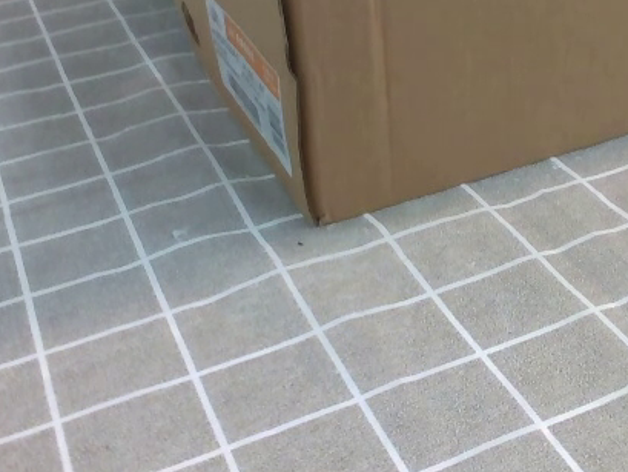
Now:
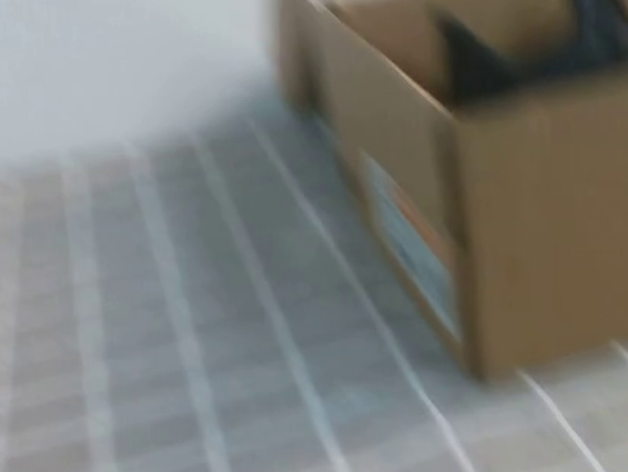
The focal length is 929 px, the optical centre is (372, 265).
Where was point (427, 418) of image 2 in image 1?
[262, 260]
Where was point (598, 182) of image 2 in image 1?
[438, 1]
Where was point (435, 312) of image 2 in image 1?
[274, 154]
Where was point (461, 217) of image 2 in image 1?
[291, 38]
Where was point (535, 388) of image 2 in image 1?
[377, 227]
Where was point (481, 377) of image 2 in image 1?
[319, 217]
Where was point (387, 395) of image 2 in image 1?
[223, 240]
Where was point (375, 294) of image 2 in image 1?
[215, 140]
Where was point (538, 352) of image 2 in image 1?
[380, 191]
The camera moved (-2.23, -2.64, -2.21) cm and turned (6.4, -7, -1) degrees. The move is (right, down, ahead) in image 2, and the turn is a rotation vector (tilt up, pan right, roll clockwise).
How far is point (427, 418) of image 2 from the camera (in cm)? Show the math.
Match in image 1: (262, 260)
Lens distortion: small
With the camera's turn undone = (262, 260) rotated by (-6.4, 7, 1) degrees = (375, 363)
Shift in y = 363 - 418 = -55 px
Pixels from centre = 363 - 265 = 98 px
Depth = (focal length * move down - pixels from centre * move ahead) / shift = (929 * (-2.64) - 98 * (-2.21)) / (-55) = (-2452.56 - (-216.58)) / (-55) = -2235.98 / (-55) = 40.7 cm
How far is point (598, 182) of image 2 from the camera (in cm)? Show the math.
Match in image 1: (438, 1)
Lens distortion: small
With the camera's turn undone = (438, 1) rotated by (-6.4, 7, 1) degrees = (554, 109)
Shift in y = 109 - 182 = -73 px
Pixels from centre = 109 - 265 = -156 px
Depth = (focal length * move down - pixels from centre * move ahead) / shift = (929 * (-2.64) - (-156) * (-2.21)) / (-73) = (-2452.56 - 344.76) / (-73) = -2797.32 / (-73) = 38.3 cm
